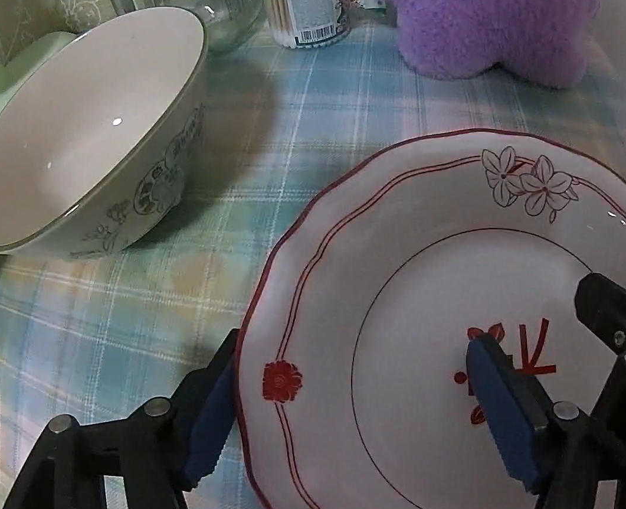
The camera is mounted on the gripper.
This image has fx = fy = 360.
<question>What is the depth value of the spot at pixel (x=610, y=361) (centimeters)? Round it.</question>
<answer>About 10 centimeters from the camera.</answer>
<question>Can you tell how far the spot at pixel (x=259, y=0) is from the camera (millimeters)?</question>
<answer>It's about 200 millimeters away.</answer>
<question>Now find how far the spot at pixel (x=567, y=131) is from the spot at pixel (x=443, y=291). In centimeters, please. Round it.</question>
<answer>Straight line: 12 centimeters.</answer>
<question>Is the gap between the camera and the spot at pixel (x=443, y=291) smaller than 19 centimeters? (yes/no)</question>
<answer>Yes</answer>
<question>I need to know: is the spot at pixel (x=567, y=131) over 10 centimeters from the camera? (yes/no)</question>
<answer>Yes</answer>
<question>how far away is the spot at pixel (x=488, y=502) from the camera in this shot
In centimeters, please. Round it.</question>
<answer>9 centimeters.</answer>
